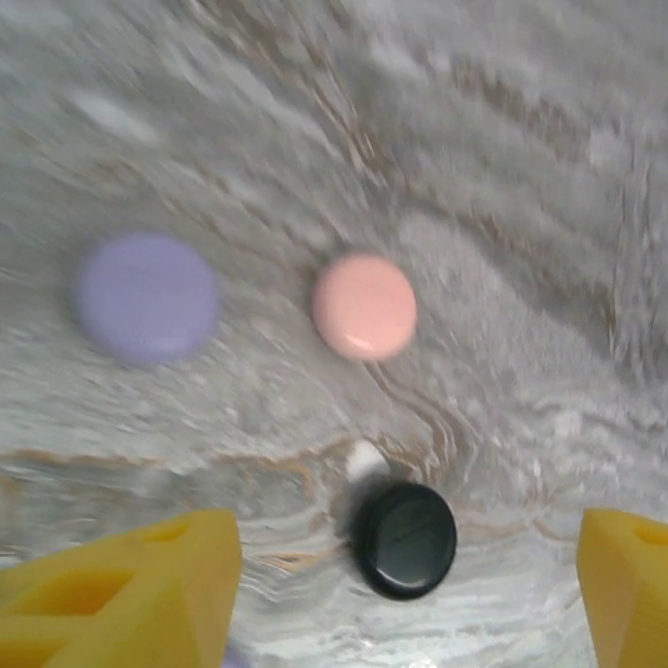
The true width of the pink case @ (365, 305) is 4.8 centimetres.
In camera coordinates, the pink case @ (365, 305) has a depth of 23.9 centimetres.
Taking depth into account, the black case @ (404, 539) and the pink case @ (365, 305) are 10.1 centimetres apart.
